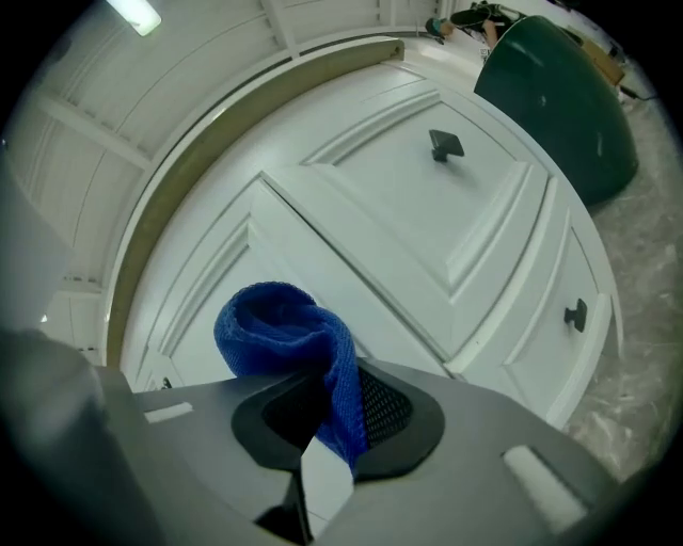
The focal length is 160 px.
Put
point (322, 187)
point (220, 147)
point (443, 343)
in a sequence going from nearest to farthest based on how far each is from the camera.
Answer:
point (443, 343), point (322, 187), point (220, 147)

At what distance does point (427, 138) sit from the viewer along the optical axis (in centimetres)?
12.0

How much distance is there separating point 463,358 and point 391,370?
61 millimetres

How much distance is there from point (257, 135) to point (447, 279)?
24.5 cm

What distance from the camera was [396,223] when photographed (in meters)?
0.110

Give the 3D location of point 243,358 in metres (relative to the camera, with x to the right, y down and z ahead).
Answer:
(-0.056, 0.048, 0.078)

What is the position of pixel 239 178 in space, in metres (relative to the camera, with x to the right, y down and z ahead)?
(-0.107, -0.100, 0.136)

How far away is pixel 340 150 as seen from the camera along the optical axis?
0.122 m

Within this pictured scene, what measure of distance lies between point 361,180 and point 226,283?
14.3 centimetres

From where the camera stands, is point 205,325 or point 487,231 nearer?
point 487,231

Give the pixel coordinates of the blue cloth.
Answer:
(280, 325)

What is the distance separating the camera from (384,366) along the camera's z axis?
0.277ft

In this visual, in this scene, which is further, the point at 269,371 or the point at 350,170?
the point at 350,170

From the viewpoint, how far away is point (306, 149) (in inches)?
4.99

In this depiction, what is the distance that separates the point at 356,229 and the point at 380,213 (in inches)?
0.85

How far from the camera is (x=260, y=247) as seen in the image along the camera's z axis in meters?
0.122

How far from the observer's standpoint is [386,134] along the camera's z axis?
0.404 ft

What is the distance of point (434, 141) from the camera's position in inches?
4.06
